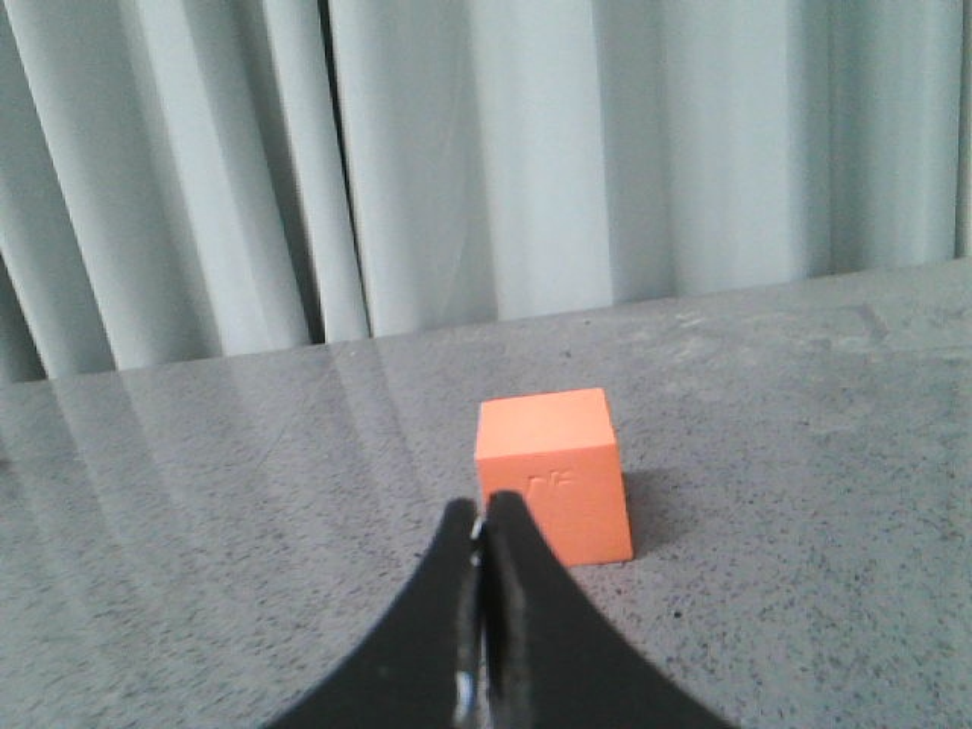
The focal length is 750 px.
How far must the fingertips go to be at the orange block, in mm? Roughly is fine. 204
